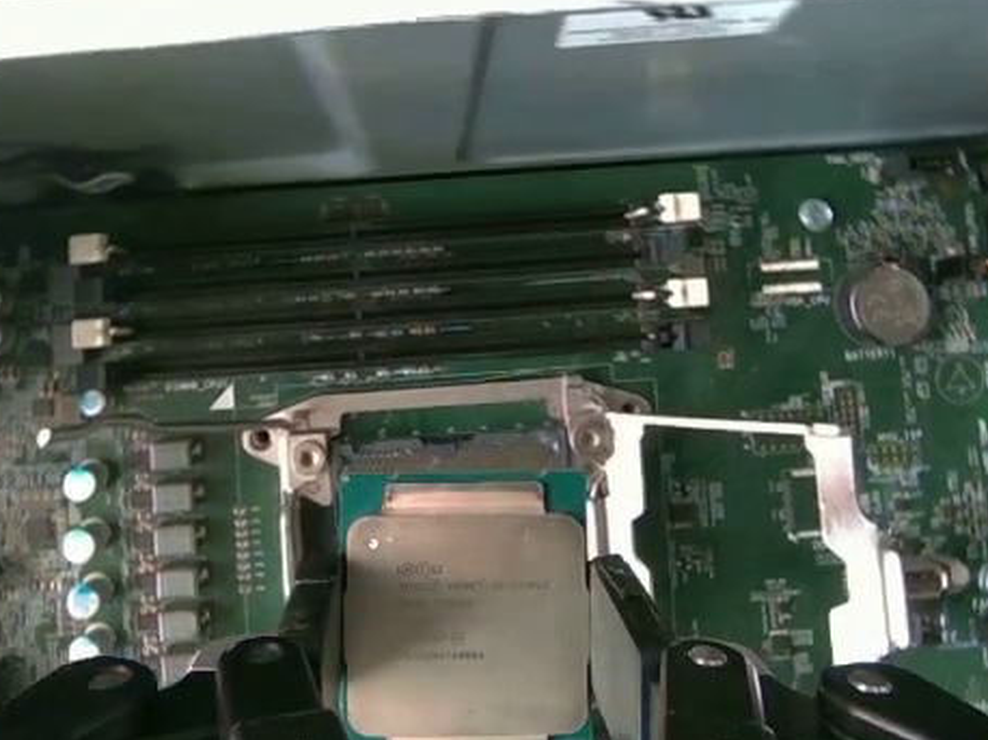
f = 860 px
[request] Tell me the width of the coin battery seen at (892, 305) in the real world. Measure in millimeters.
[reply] Approximately 23 millimeters.
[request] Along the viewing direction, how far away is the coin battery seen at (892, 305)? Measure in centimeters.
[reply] Approximately 21.2 centimeters.
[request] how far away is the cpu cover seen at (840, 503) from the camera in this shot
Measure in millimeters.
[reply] Approximately 163 millimeters.
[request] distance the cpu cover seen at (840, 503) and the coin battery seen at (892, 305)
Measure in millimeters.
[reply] Approximately 71 millimeters.
